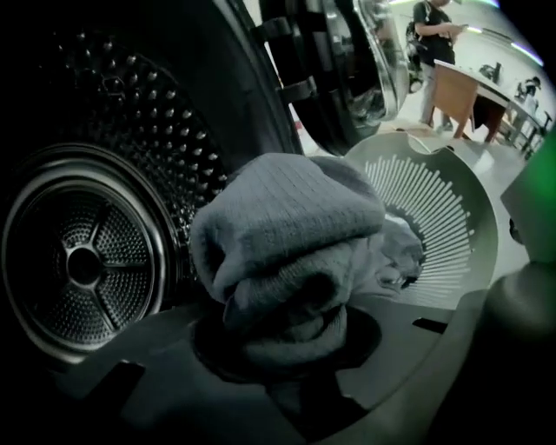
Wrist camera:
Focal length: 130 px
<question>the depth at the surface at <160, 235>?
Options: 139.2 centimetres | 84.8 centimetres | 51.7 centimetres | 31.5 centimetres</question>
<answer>31.5 centimetres</answer>
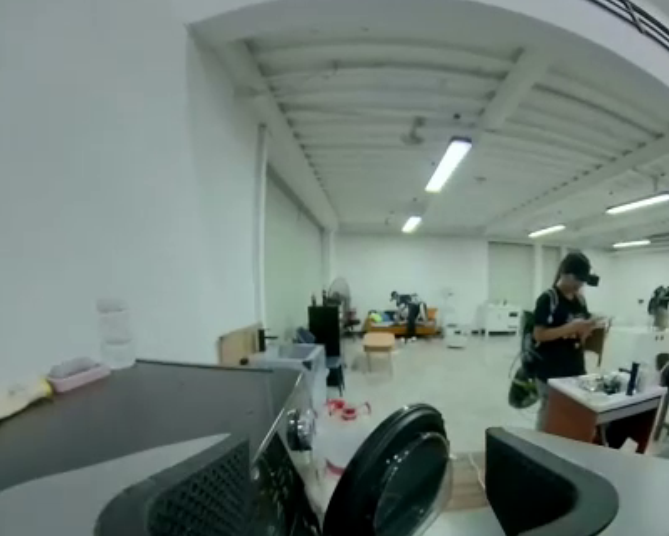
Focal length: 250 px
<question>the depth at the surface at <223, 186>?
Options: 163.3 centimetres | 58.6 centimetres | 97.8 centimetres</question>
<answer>163.3 centimetres</answer>
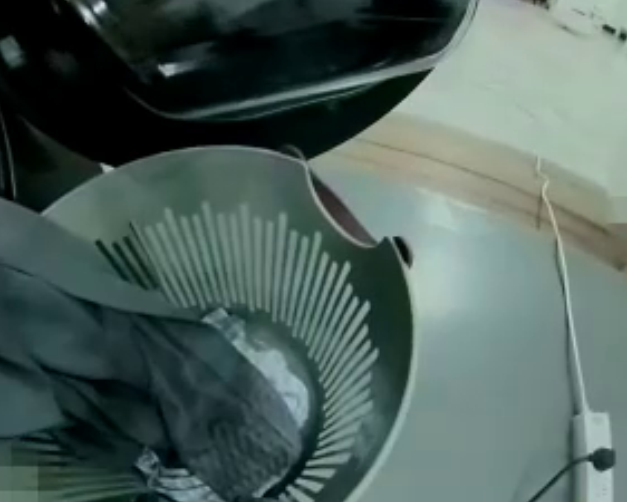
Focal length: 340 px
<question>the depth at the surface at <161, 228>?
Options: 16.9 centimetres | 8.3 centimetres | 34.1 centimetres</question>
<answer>34.1 centimetres</answer>
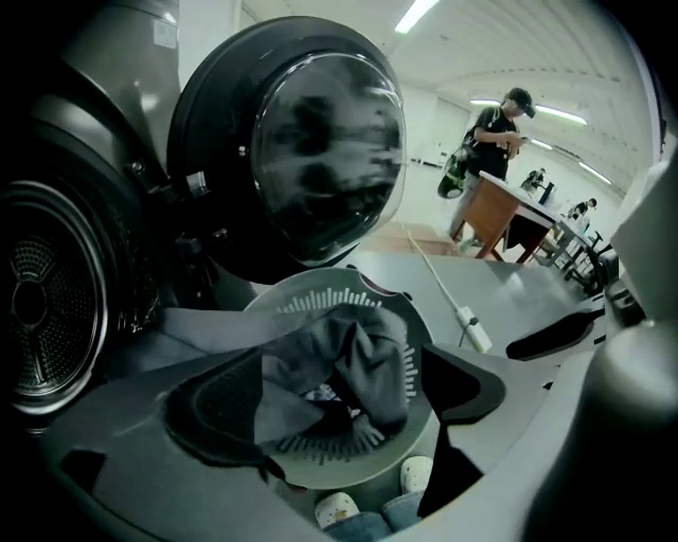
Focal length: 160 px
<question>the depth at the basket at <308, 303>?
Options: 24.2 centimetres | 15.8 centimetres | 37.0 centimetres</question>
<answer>37.0 centimetres</answer>
